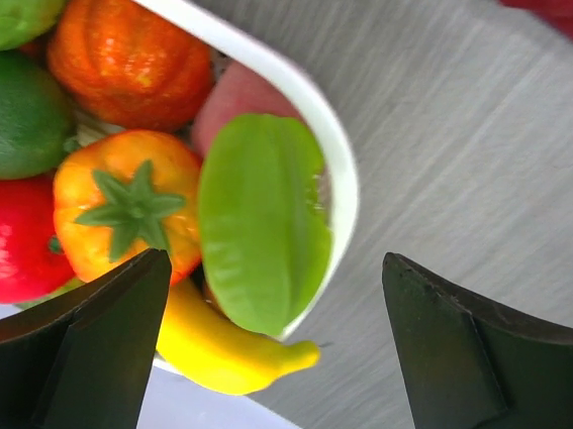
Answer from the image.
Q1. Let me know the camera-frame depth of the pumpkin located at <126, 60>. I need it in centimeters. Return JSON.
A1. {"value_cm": 17.7}

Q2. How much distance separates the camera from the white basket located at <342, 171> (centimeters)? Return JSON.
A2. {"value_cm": 16.4}

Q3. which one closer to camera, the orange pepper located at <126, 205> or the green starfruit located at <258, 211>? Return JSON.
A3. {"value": "green starfruit"}

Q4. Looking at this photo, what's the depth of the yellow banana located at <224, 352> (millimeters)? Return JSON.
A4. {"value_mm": 207}

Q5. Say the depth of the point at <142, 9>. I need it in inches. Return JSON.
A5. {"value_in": 6.9}

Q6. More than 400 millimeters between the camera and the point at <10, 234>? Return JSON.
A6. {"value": false}

